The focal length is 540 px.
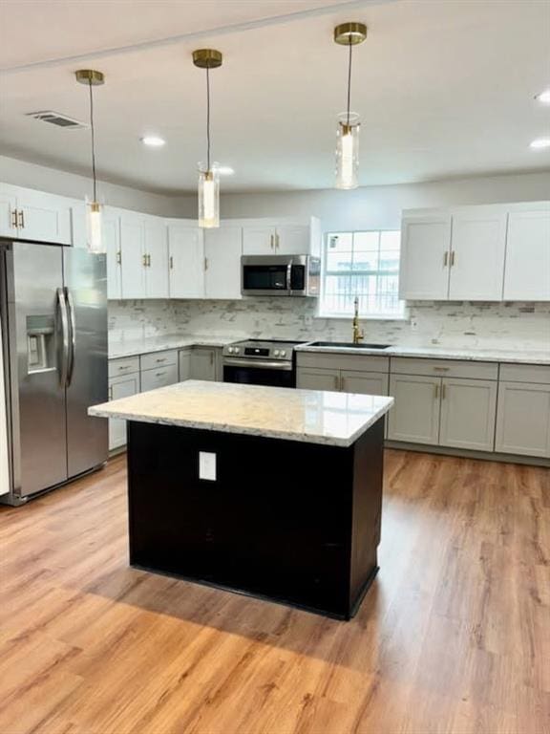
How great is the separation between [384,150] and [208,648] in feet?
11.4

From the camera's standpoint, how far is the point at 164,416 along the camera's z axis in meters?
2.44

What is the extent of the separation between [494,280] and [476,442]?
1.44 m

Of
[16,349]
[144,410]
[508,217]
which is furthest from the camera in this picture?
[508,217]

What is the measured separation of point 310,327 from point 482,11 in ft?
13.0

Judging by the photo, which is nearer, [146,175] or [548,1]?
[548,1]

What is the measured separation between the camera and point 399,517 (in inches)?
140

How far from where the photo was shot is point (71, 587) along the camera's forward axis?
8.78 feet

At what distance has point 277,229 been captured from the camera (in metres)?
5.53

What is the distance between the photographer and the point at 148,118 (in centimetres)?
332

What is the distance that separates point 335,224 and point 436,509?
319cm

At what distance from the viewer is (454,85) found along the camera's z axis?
9.04 feet

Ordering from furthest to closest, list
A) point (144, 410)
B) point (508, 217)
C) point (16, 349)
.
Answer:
1. point (508, 217)
2. point (16, 349)
3. point (144, 410)

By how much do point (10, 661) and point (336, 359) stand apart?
142 inches

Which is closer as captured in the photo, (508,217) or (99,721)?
(99,721)

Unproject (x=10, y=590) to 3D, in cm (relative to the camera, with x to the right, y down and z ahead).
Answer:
(-131, 110, 264)

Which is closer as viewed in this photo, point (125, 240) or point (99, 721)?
point (99, 721)

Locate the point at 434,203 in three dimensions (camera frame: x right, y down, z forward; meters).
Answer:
(1.56, -1.60, 5.22)

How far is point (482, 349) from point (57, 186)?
4.21 metres

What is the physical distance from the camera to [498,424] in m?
4.59

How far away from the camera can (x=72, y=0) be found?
1966 mm

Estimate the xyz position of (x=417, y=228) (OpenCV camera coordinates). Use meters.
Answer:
(1.33, -1.28, 4.98)

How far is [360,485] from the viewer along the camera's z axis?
248 centimetres
